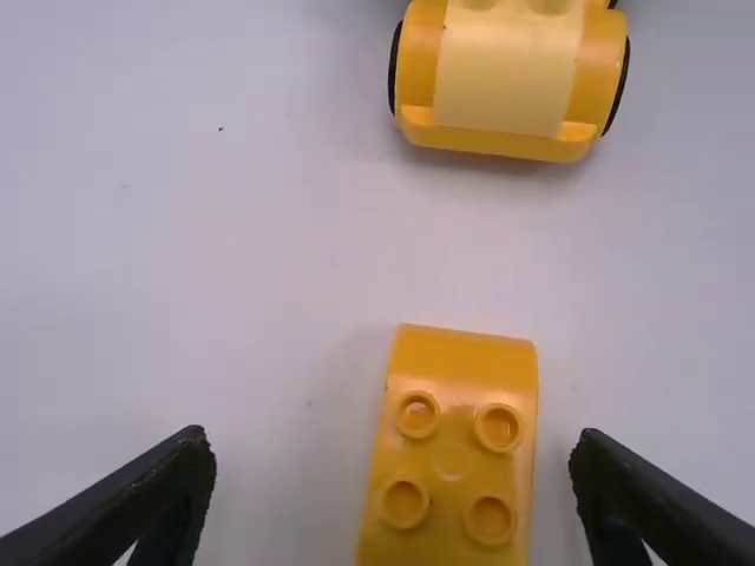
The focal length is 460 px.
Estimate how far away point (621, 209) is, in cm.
13.0
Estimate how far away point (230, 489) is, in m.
0.11
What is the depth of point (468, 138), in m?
0.12
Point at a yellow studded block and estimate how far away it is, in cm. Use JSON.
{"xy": [450, 489], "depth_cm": 8.8}
